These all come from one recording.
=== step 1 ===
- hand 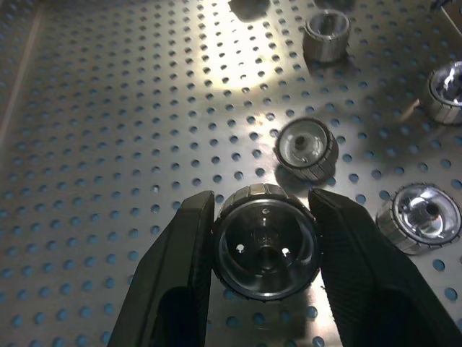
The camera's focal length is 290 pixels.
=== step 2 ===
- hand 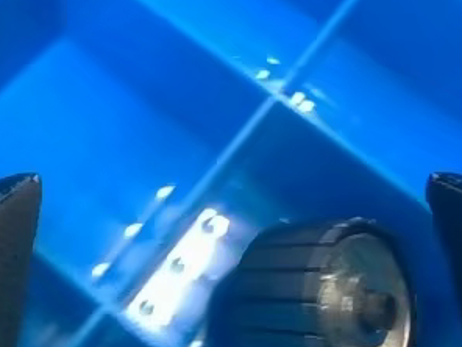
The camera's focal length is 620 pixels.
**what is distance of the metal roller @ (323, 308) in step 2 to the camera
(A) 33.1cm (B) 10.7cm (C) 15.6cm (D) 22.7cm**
(B) 10.7cm

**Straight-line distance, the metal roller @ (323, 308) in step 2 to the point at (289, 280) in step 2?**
0.8cm

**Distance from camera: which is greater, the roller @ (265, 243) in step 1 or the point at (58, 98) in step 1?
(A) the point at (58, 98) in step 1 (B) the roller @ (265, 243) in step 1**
(A) the point at (58, 98) in step 1

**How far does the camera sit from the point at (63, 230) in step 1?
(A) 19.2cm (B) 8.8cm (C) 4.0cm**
(A) 19.2cm

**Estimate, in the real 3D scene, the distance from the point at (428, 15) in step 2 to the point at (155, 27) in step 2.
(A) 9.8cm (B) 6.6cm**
(B) 6.6cm

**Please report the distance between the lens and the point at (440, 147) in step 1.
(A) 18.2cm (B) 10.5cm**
(A) 18.2cm

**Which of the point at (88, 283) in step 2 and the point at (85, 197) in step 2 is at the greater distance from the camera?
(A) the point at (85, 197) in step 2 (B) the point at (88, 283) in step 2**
(A) the point at (85, 197) in step 2

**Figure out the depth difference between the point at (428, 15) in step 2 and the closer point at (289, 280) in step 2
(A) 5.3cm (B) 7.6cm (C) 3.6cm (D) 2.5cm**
(C) 3.6cm

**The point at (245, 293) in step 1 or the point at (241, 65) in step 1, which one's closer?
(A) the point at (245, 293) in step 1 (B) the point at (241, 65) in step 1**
(A) the point at (245, 293) in step 1

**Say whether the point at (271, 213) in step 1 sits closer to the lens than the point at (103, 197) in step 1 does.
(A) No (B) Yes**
(B) Yes

